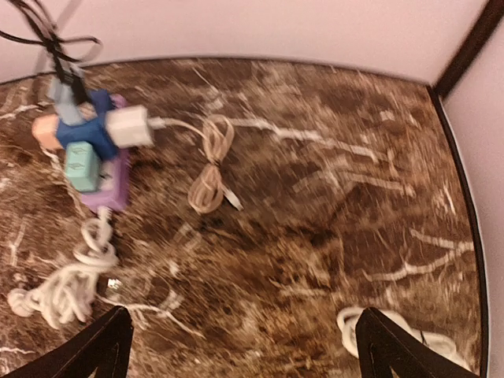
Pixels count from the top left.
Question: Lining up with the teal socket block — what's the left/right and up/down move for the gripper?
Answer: The horizontal and vertical correction to target the teal socket block is 161 millimetres left and 10 millimetres up.

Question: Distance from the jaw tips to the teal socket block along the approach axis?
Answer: The forward distance from the fingertips along the gripper's pointing direction to the teal socket block is 160 millimetres.

